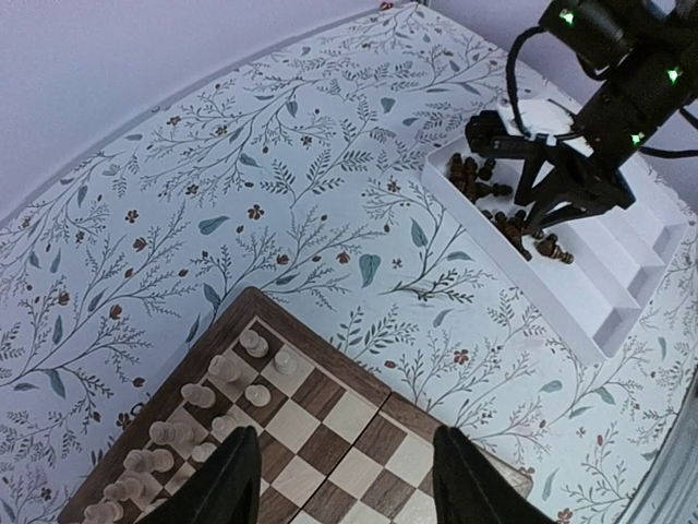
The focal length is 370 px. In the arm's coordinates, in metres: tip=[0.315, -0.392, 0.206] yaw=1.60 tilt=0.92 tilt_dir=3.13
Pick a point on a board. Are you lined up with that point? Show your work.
Board: pixel (347, 452)
Going straight down, the gripper lands at: (337, 438)
Gap right in the picture ≈ 0.008 m
Gap up in the picture ≈ -0.010 m
Picture right, in the arm's axes = (cos(yaw), sin(yaw)) = (cos(1.60), sin(1.60)) = (-0.029, 1.000)
Picture up, in the arm's axes = (-sin(yaw), cos(yaw)) = (-1.000, -0.029)
Move = gap right × picture right + gap up × picture up = 0.008 × (-0.029, 1.000) + (-0.010) × (-1.000, -0.029) = (0.010, 0.008) m
Goal = tip + move = (0.315, -0.392) + (0.010, 0.008) = (0.325, -0.384) m
Distance to move = √(0.010² + 0.008²) = 0.013 m
Lined up (within 0.02 m)? 0.013 < 0.02, so yes
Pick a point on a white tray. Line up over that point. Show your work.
White tray: pixel (592, 300)
Going straight down, the gripper lands at: (337, 438)
Gap right in the picture ≈ 0.262 m
Gap up in the picture ≈ 0.111 m
Picture right, in the arm's axes = (cos(yaw), sin(yaw)) = (cos(1.60), sin(1.60)) = (-0.029, 1.000)
Picture up, in the arm's axes = (-sin(yaw), cos(yaw)) = (-1.000, -0.029)
Move = gap right × picture right + gap up × picture up = 0.262 × (-0.029, 1.000) + 0.111 × (-1.000, -0.029) = (-0.119, 0.259) m
Goal = tip + move = (0.315, -0.392) + (-0.119, 0.259) = (0.196, -0.133) m
Distance to move = √((-0.119)² + 0.259²) = 0.285 m
Lined up before moving (within 0.02 m)? 0.285 ≥ 0.02, so no
